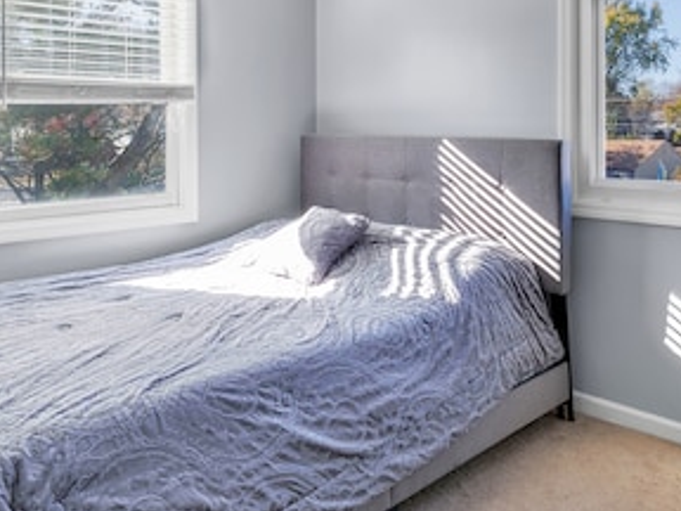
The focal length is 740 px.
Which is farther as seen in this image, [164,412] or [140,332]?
[140,332]

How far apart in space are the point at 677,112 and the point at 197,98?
2.17 meters

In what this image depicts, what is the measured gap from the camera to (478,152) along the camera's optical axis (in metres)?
3.17

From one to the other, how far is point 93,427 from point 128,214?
6.17ft

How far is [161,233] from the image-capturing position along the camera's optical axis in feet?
11.7

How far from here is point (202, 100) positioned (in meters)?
3.58

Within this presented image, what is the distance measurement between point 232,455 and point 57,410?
423 millimetres

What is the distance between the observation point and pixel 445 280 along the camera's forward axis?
9.04 ft

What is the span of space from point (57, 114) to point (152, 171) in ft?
1.66

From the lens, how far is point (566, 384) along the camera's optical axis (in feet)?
10.3

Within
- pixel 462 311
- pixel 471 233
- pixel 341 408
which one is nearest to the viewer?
pixel 341 408

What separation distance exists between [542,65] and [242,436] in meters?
2.05

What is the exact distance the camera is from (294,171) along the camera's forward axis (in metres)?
4.05

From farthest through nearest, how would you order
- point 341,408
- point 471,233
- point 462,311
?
point 471,233
point 462,311
point 341,408

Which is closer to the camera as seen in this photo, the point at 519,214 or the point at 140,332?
the point at 140,332

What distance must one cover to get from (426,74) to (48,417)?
2456 mm

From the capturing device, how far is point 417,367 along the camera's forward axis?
239cm

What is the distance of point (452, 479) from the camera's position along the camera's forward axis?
268 centimetres

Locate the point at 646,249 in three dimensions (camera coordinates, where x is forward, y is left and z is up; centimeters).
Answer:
(288, -123, 3)

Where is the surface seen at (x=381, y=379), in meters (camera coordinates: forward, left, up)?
(2.27, -0.13, -0.37)

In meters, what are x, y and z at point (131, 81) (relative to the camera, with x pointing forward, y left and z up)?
(3.36, 0.94, 0.80)

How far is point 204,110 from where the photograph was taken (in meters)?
3.59
